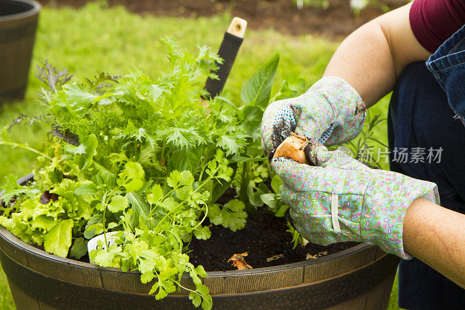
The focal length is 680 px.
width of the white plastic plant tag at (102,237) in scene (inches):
1.0
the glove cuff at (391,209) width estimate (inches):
4.3
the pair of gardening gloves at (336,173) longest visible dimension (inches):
11.7
